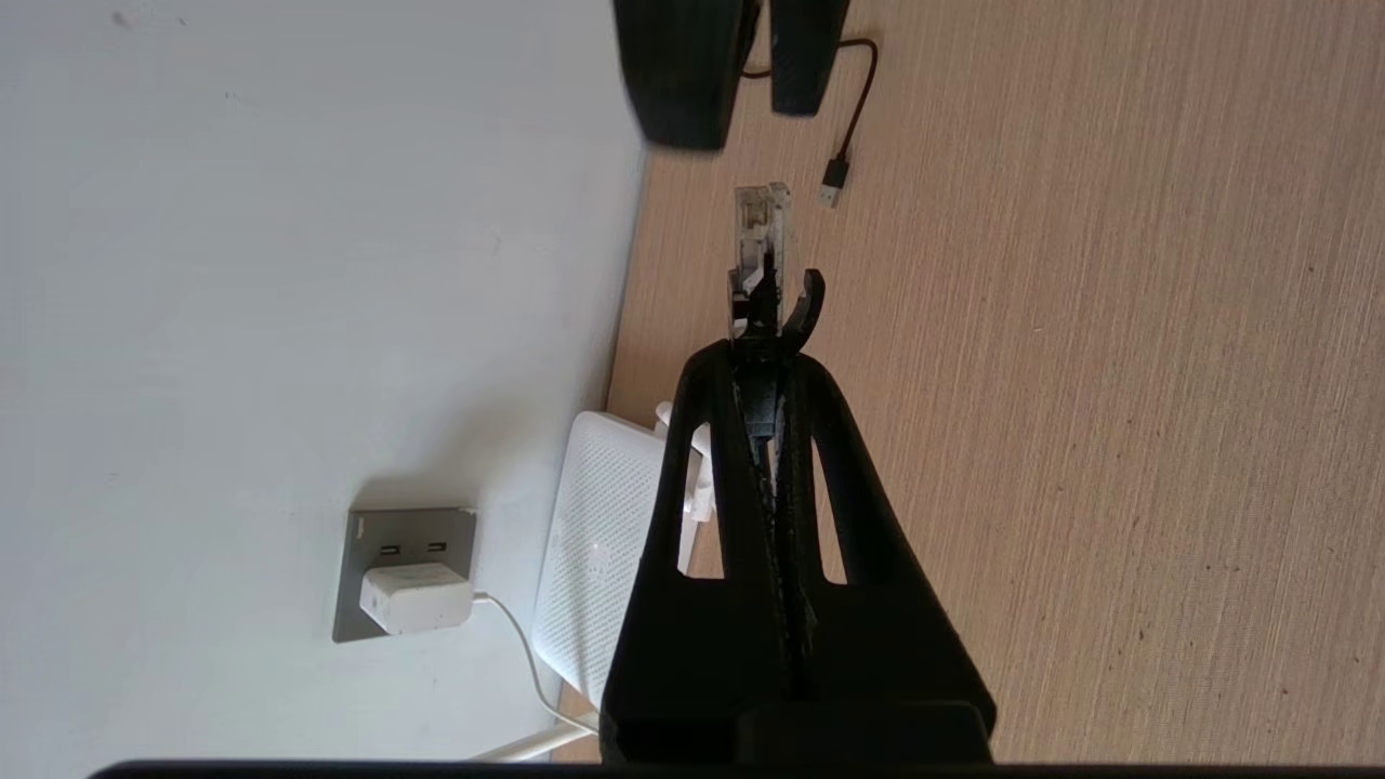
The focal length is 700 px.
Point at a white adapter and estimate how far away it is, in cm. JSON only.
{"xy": [417, 596], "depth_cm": 44.3}
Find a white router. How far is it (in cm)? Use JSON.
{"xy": [594, 542], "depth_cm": 50.5}
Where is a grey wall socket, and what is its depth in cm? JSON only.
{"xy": [374, 530], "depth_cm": 45.5}
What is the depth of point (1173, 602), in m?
0.300
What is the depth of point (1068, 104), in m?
0.342
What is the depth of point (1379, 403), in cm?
26.1
